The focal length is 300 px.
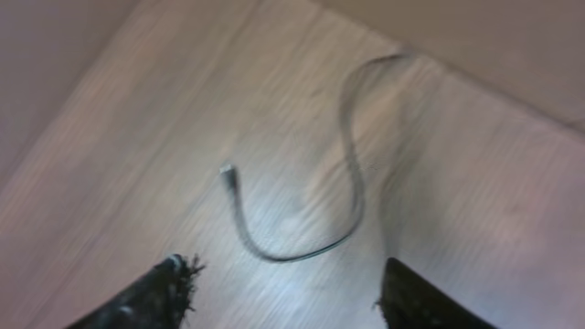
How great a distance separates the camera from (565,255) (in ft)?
1.103

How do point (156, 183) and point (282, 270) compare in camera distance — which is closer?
point (282, 270)

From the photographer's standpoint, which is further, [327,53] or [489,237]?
[327,53]

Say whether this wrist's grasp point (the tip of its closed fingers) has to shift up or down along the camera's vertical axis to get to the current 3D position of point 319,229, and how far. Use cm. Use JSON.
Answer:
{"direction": "down", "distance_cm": 4.8}

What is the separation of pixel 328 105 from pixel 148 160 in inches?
10.18

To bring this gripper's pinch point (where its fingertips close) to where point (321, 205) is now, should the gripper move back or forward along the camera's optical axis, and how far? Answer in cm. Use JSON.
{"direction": "forward", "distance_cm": 28.0}

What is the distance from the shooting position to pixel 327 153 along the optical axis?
0.384 metres

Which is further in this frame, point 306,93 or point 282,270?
point 306,93

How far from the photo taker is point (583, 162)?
1.143ft

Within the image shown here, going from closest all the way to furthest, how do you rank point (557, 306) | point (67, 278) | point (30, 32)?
point (557, 306)
point (30, 32)
point (67, 278)

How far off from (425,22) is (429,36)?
0.070ft

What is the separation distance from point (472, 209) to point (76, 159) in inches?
21.07

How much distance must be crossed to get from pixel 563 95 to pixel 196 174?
1.457 ft

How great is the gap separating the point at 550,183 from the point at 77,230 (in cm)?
61.1

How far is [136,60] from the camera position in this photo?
43.8 centimetres

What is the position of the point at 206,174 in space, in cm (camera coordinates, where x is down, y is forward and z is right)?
(1.5, 39.8, -11.2)

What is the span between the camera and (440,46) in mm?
369

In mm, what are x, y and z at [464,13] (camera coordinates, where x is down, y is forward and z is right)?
(-157, 308, 183)

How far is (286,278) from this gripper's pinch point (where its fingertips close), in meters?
0.292

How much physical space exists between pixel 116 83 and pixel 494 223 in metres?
0.541

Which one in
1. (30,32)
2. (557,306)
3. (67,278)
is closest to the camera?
(557,306)

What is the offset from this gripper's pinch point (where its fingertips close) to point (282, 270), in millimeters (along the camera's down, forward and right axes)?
(98, 273, -8)

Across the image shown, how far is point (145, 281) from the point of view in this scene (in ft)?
0.241

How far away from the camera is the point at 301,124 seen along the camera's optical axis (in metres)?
0.394

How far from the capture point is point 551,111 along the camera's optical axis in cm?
35.3

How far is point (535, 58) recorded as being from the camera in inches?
12.03

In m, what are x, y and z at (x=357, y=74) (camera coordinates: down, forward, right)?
(-0.118, 0.396, 0.091)
